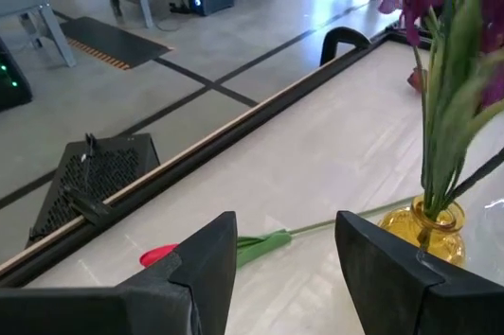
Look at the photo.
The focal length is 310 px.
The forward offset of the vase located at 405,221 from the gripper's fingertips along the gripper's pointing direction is 104 mm.
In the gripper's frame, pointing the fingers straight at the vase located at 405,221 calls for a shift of 98 mm to the right and 55 mm down.
